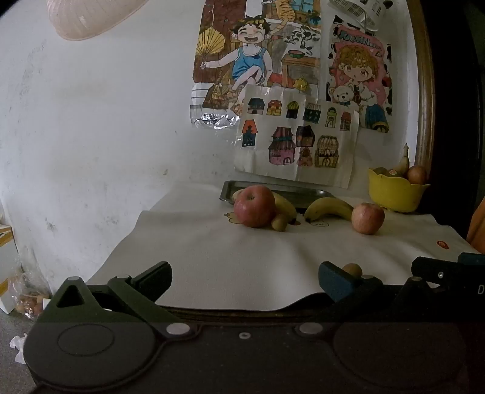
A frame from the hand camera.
<question>Which sits closer to the camera, the apple @ (255,207) or the banana @ (326,205), in this frame?
A. the apple
B. the banana</question>
<answer>A</answer>
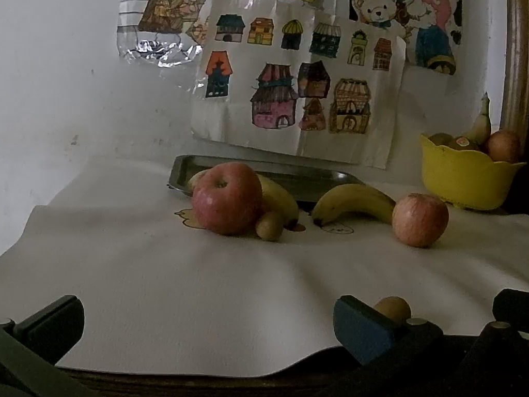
<question>Which sits closer to the camera, the brown fruit @ (503,144) or the apple @ (228,193), in this frame?
A. the brown fruit
B. the apple</question>
<answer>B</answer>
